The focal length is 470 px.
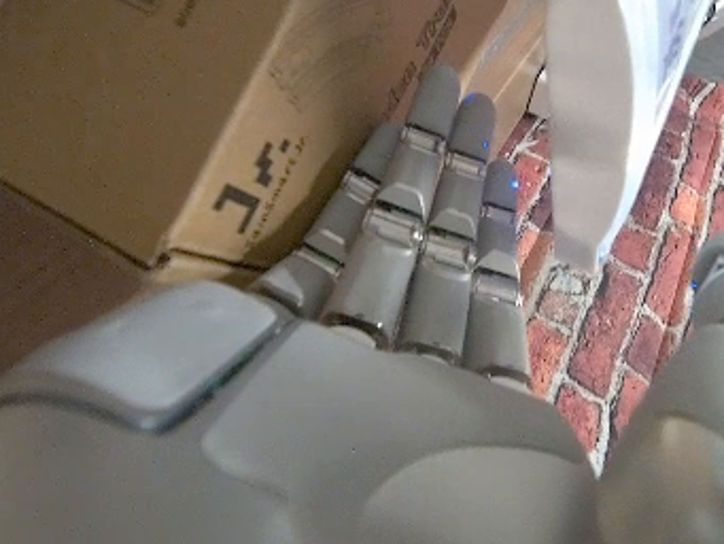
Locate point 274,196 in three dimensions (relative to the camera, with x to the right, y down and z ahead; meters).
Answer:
(-0.017, -0.015, 0.105)

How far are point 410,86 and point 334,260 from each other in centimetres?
5.7

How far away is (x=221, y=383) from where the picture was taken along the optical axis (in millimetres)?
71

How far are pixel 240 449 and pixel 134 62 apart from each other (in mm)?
69

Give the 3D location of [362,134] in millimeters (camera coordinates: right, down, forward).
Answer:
(1, -32, 121)

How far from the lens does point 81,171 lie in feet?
0.34

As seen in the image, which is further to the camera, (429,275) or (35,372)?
(429,275)

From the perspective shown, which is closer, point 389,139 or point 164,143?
point 164,143

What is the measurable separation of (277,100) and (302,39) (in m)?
0.01

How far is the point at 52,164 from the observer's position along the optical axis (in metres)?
0.10

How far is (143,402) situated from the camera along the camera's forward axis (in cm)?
6.5

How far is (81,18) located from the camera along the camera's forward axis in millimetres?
99

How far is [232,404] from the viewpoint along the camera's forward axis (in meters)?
0.07

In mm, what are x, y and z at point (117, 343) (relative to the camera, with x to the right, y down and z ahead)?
(-30, 8, 70)

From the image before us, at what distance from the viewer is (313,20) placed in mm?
88

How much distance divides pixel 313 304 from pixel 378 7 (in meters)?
0.06

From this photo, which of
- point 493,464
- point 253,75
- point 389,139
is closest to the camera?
point 493,464

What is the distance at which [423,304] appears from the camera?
0.10 metres

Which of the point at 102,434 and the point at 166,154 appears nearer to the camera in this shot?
the point at 102,434

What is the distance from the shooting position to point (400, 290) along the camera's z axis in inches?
3.95

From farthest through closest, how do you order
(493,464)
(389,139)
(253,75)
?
(389,139), (253,75), (493,464)

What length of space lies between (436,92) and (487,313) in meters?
0.05
